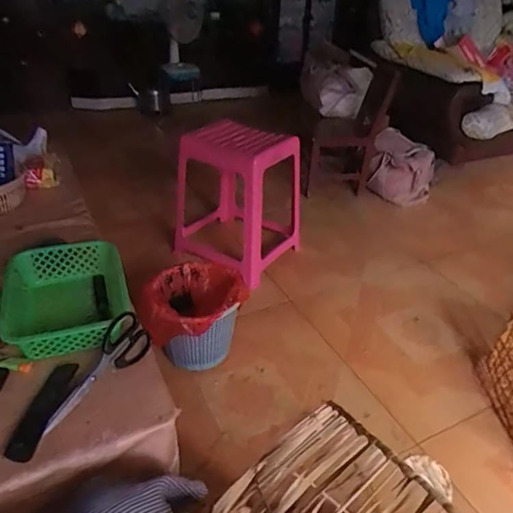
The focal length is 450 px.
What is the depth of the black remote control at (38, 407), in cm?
59.6
